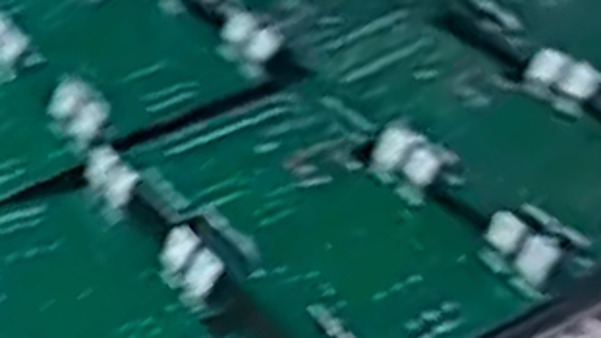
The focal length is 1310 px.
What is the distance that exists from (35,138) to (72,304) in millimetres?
175

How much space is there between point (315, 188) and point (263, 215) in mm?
45

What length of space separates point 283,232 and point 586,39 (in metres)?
0.53

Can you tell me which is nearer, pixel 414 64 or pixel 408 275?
pixel 408 275

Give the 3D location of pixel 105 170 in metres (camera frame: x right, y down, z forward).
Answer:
(-0.113, 0.001, 0.756)

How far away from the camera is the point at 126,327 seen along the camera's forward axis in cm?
64.5

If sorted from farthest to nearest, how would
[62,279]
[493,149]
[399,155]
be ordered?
[493,149] > [399,155] > [62,279]

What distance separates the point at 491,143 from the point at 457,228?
154mm

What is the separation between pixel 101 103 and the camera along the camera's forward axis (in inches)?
30.78

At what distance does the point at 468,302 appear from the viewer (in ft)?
2.24

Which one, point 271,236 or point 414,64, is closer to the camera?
point 271,236

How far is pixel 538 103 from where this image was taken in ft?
2.86

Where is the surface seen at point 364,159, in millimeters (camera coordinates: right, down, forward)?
(38, -6, 788)

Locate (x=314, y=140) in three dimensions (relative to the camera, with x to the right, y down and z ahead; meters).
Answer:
(0.008, -0.018, 0.803)

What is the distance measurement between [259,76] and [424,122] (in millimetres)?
112

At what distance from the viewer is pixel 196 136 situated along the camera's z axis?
802 mm

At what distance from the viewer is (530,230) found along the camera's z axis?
2.300ft

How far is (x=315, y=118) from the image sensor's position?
81.8cm

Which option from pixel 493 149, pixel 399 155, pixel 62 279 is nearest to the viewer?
pixel 62 279

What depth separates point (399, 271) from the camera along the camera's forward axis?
0.70 m

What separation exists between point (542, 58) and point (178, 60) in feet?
0.79

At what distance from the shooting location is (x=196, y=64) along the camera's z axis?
34.44 inches

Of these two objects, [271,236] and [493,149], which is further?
[493,149]
